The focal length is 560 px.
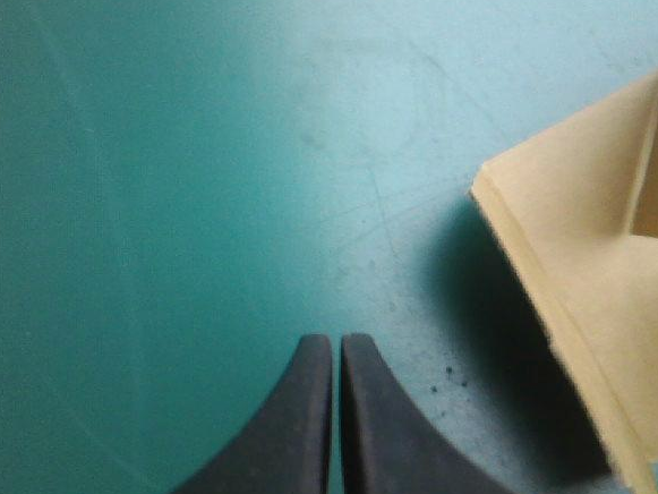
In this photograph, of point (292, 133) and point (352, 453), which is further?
point (292, 133)

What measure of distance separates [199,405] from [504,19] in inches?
11.30

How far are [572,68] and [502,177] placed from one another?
0.088 m

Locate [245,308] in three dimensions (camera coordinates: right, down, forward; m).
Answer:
(-0.047, 0.035, 0.317)

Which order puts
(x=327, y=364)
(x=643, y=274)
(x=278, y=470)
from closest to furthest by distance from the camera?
(x=278, y=470)
(x=327, y=364)
(x=643, y=274)

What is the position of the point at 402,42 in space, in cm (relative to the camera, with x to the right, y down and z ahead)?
(4.5, -12.5, 34.0)

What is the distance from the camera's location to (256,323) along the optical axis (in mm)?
315

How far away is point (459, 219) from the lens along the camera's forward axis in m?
0.319

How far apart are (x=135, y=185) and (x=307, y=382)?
0.270 metres

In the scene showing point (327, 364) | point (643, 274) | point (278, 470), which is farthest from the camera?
point (643, 274)

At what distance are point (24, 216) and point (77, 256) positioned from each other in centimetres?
4.1

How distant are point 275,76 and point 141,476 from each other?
9.37 inches

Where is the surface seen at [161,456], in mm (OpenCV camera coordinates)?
(-89, 111, 305)

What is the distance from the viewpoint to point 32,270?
327 mm

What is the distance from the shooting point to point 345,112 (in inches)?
13.15

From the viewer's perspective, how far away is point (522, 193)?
30.3 cm

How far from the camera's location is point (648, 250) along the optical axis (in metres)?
0.304

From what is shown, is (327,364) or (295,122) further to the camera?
(295,122)

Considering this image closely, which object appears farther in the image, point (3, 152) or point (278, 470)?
point (3, 152)

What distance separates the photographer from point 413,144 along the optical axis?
1.077ft

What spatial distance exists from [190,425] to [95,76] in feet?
0.711

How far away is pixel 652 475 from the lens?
0.930 feet

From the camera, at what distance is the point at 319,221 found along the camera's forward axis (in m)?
0.324
